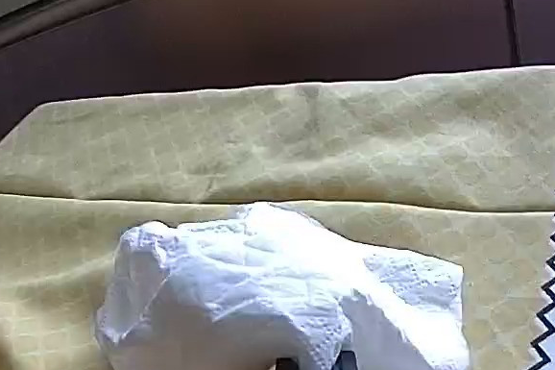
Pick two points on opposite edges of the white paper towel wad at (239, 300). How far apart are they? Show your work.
Physical size ~ 8.5 cm
Opposite edges: (109, 285), (460, 328)
Size in the image = sqrt((460 - 109)**2 + (328 - 285)**2) = 354 px
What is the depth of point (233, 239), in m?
0.128
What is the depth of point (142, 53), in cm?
54.2
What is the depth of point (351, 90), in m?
0.271
